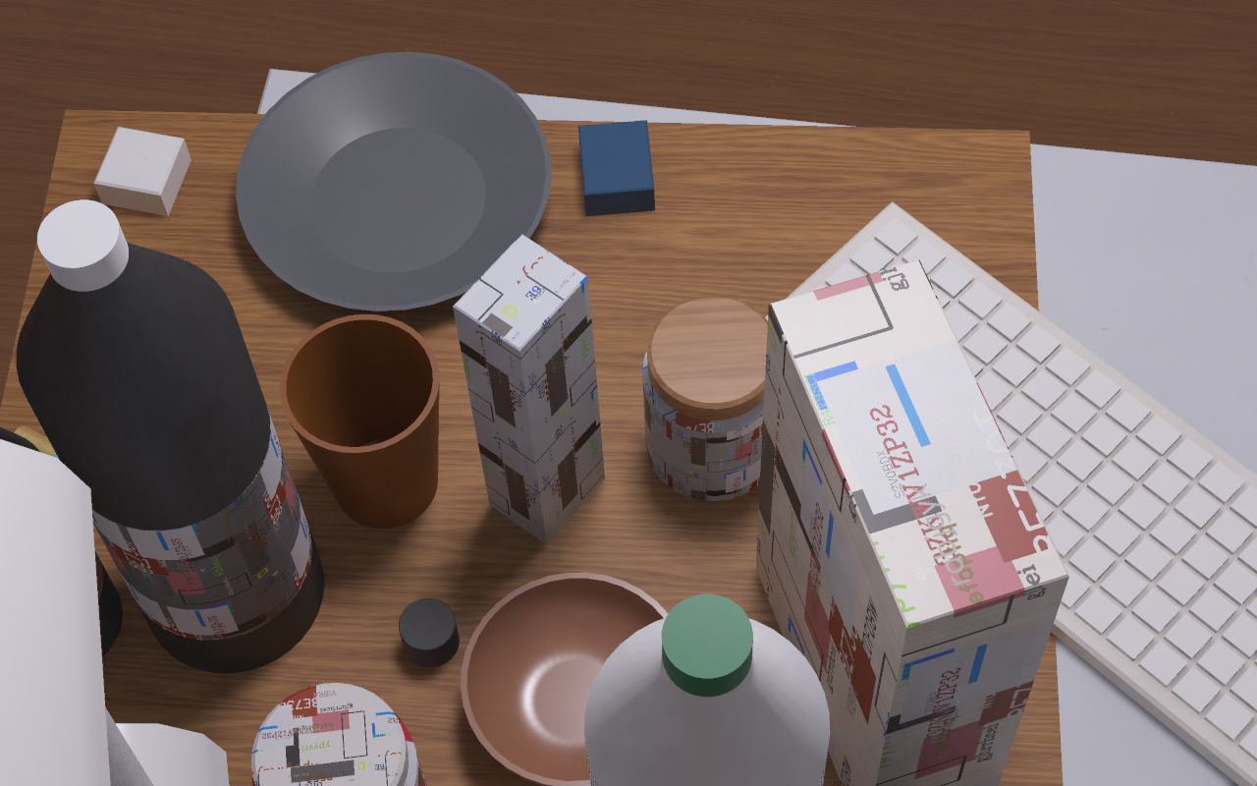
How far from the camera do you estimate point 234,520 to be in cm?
93.7

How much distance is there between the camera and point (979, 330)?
3.670 feet

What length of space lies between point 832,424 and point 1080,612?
0.26 meters

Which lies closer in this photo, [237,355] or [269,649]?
[237,355]

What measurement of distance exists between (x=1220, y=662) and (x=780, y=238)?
319 mm

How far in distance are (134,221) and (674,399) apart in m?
0.35

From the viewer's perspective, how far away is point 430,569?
1.08 meters

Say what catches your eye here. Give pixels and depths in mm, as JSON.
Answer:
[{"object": "box", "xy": [900, 534], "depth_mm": 813}, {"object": "plate", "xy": [392, 180], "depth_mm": 1191}]

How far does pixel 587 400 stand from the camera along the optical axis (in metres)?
1.02

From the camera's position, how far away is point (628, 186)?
1.16m

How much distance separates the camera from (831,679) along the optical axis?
967 millimetres

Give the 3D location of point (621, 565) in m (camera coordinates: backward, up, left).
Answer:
(-1.078, -0.084, 0.004)

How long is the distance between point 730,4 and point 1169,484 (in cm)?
105.9

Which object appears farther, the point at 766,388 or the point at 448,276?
the point at 448,276

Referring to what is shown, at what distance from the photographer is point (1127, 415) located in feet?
3.58

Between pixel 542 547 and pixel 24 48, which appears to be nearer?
pixel 542 547

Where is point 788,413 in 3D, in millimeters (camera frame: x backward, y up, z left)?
(-890, -8, -64)

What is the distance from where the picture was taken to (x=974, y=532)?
0.81m
